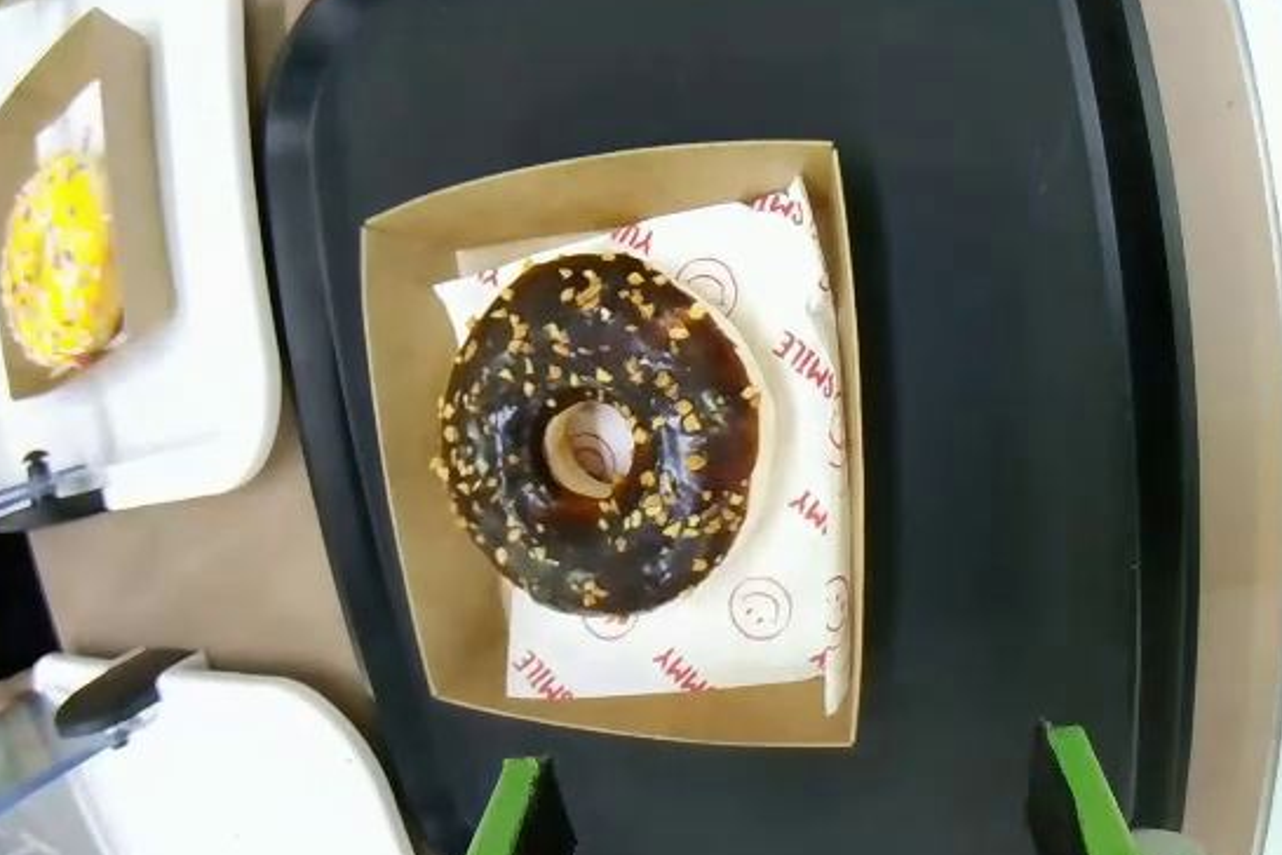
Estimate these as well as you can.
> In which direction, rightward or leftward from the camera, would a sideways sweep of the chocolate donut at <595, 330> bring it into contact with the yellow donut at <62, 297>?
leftward
> Which direction, right or left, is a sideways-moving arm going if it passes over the yellow donut at <62, 297> before the chocolate donut at <595, 330>?
right
